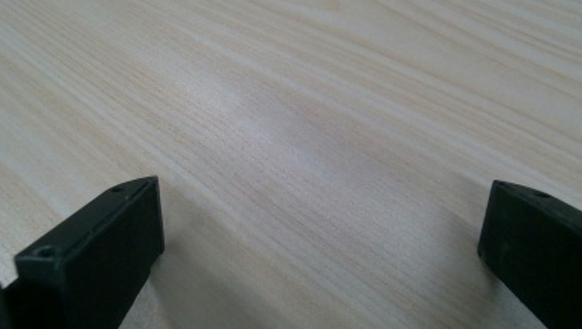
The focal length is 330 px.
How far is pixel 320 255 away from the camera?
9.7cm

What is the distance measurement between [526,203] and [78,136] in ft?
0.438

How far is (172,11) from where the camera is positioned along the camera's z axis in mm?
144

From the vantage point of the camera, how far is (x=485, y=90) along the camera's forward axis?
0.411 feet

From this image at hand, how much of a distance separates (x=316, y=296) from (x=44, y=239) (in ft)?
0.215

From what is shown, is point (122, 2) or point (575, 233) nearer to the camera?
point (575, 233)

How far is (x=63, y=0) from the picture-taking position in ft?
0.481

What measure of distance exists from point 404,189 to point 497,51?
0.077 m

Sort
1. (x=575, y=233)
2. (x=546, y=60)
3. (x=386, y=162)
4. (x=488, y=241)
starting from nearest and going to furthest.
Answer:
(x=575, y=233) → (x=488, y=241) → (x=386, y=162) → (x=546, y=60)

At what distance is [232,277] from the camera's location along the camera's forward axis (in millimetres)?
94

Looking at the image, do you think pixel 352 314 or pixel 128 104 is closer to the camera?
pixel 352 314

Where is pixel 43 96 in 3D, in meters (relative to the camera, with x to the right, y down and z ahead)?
(-0.093, -0.025, 0.122)

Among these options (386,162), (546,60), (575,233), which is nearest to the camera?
(575,233)

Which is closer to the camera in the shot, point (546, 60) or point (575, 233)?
point (575, 233)

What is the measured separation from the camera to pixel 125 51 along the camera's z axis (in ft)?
0.436

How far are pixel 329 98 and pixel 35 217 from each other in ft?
0.342

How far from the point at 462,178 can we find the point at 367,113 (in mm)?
38

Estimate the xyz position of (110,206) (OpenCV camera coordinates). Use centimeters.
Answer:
(-3.4, 0.8, 6.2)

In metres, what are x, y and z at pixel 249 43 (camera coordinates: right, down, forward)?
(-0.017, -0.050, 0.135)

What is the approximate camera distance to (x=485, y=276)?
0.311ft

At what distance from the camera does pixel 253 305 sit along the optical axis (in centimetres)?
9.1

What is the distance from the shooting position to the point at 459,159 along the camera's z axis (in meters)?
0.112

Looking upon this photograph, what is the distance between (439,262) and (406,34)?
93mm
